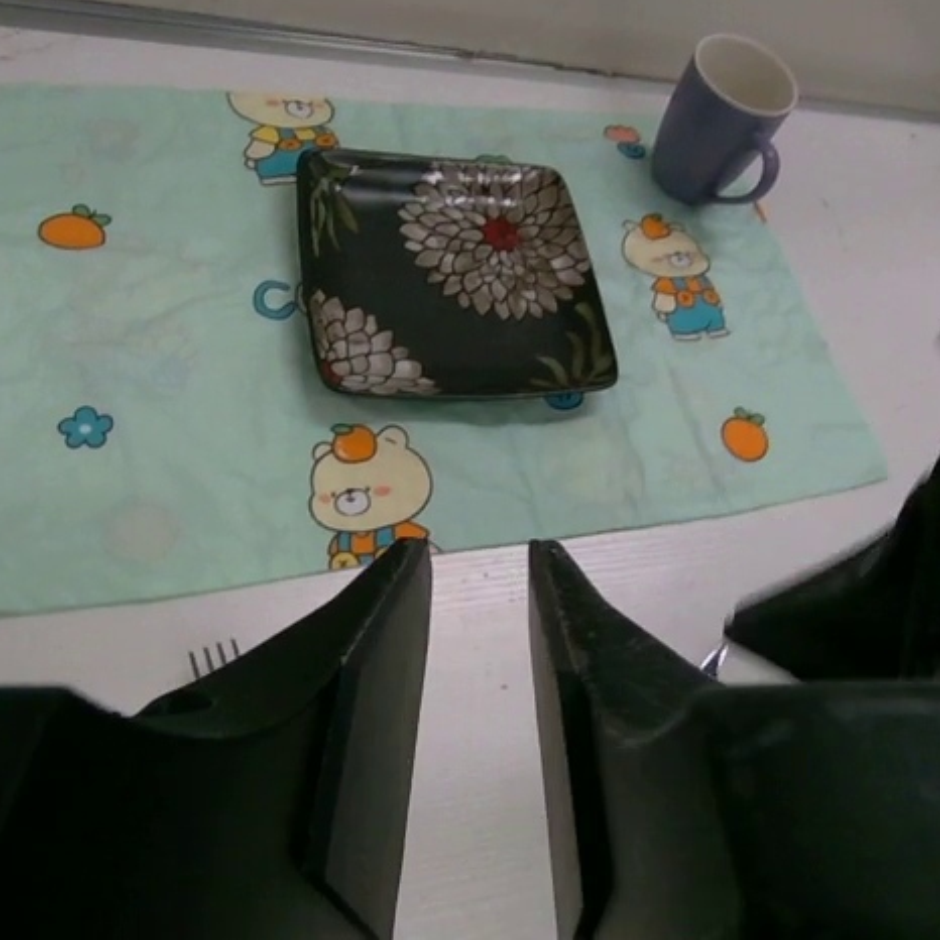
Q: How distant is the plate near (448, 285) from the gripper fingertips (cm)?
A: 39.7
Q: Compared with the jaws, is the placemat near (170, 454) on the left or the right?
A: left
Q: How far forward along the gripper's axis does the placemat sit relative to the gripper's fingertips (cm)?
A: 19.3
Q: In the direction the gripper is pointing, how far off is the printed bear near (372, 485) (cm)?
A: 19.5
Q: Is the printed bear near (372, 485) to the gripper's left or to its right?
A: left
